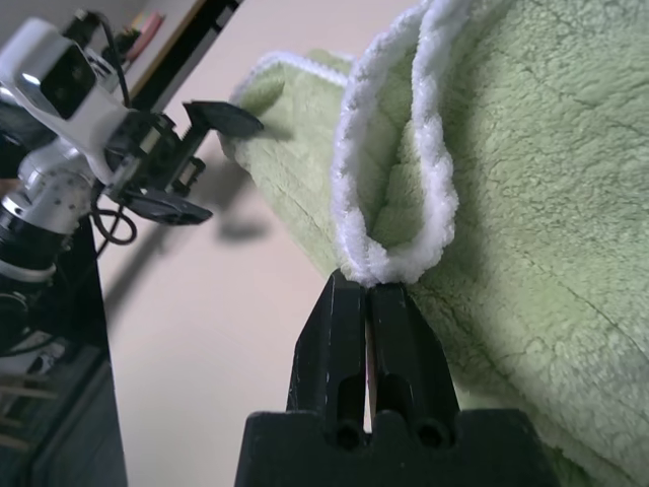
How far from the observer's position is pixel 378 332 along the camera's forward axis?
93mm

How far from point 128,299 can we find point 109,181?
0.414 feet

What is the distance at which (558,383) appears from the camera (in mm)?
105

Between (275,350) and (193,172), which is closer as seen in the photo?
(275,350)

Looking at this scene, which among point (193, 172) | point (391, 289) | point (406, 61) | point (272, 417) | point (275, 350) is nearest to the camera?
point (272, 417)

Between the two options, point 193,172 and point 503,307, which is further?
point 193,172

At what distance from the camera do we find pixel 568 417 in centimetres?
10.3

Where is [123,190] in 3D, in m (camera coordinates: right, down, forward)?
(-0.134, -0.037, 0.273)

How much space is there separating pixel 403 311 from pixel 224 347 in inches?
6.65

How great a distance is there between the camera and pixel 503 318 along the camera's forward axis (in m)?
0.120

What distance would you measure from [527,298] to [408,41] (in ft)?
0.336

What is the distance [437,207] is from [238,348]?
155mm

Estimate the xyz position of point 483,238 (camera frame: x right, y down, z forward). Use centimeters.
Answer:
(5.3, -0.2, 12.8)

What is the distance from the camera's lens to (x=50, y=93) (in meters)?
0.232

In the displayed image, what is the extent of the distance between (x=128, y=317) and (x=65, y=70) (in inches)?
8.27

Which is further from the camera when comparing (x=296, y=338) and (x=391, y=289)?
(x=296, y=338)

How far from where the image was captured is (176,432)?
0.761ft

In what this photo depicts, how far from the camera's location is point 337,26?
36.9 centimetres

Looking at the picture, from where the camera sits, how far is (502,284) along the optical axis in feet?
0.408

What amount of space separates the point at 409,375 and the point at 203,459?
172mm

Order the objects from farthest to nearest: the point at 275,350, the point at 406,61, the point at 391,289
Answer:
the point at 275,350 > the point at 406,61 > the point at 391,289

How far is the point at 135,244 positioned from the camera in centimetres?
43.8

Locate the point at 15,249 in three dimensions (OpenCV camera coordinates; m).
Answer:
(-0.242, 0.004, 0.317)
